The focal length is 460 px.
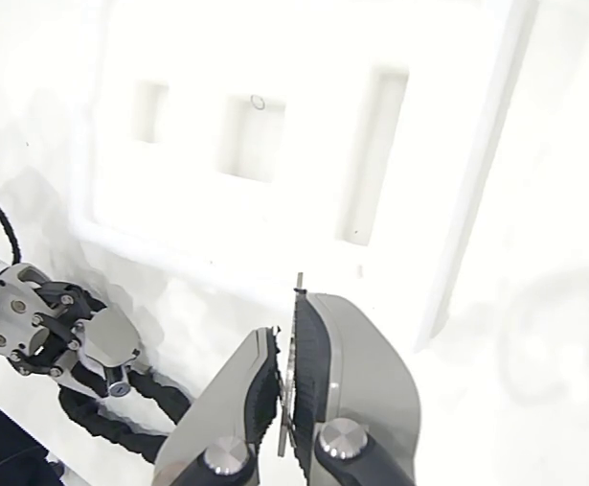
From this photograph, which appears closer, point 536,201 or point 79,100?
point 536,201

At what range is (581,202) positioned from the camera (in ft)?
0.823

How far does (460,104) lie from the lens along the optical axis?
254 mm

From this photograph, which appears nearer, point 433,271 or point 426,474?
point 433,271

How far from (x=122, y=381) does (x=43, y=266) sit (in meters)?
0.173

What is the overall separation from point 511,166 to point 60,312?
1.113 feet

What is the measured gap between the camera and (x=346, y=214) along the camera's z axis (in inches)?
11.27

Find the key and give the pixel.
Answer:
[283, 405]

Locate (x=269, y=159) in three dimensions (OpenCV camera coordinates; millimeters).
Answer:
(-20, -54, 319)

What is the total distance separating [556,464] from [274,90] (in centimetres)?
29.2

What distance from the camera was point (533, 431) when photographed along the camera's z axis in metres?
0.258

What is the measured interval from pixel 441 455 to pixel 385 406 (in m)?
0.244

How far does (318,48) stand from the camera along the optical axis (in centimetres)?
29.6

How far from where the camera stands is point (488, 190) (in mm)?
274

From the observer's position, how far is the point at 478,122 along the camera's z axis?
249mm

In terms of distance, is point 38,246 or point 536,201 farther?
point 38,246

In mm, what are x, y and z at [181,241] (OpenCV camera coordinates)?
(-86, -1, 340)

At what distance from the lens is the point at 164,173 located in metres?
0.349
